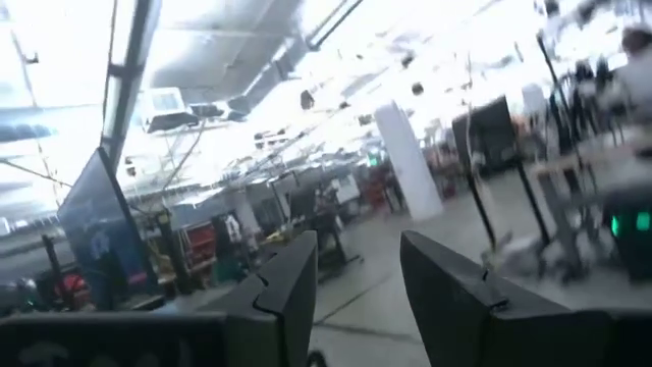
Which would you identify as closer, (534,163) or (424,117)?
(534,163)

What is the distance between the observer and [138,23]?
3.393 m

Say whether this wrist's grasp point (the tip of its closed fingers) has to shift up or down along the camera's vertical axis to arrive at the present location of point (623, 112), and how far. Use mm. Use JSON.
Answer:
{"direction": "up", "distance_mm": 598}

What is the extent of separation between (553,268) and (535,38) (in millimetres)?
2953

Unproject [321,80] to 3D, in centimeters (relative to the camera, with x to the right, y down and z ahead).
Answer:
(-9.2, -170.7, 533.8)

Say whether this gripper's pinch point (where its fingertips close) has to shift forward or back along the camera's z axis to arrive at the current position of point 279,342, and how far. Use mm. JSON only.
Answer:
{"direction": "back", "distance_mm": 51}

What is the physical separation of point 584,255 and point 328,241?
3.356m

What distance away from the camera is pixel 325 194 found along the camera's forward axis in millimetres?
5514

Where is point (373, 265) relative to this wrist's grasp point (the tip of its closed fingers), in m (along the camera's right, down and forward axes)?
(0.635, 1.095, 4.515)

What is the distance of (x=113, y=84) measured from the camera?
3.889 meters

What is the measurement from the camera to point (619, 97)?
8.666ft

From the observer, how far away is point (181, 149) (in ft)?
16.789

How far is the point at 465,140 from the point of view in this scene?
3.224m

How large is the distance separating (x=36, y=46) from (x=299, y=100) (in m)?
3.300

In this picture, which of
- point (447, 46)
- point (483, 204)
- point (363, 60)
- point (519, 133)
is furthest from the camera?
point (363, 60)

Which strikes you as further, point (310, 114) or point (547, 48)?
point (310, 114)

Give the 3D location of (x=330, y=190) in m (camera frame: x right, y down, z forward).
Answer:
(0.058, 0.072, 5.537)

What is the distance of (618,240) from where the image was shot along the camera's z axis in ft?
7.500

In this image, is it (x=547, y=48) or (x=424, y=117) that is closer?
(x=547, y=48)

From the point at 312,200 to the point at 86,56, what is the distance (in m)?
3.488

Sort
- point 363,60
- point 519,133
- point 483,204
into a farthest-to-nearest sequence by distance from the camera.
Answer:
point 363,60
point 483,204
point 519,133

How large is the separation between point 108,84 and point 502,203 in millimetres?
5206

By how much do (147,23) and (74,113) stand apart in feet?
5.571

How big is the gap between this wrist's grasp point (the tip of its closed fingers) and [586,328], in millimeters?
73

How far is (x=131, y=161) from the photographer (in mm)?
4787

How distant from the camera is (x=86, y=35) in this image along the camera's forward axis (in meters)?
3.479

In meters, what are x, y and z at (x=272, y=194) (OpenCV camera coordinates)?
(-0.891, 0.137, 5.411)
